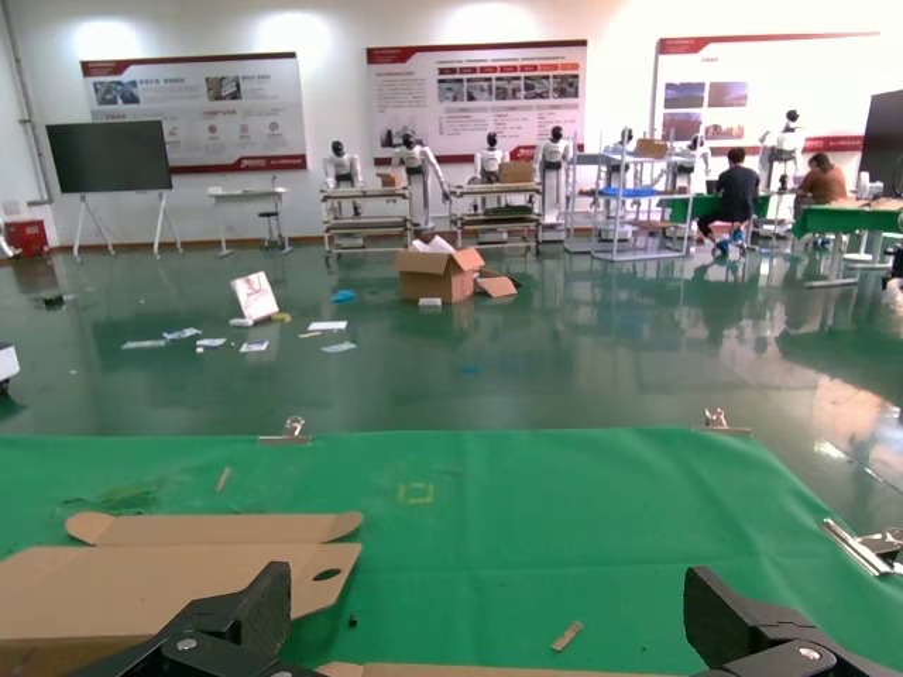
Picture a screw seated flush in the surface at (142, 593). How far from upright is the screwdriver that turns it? 18°
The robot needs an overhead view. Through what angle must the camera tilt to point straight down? 73°
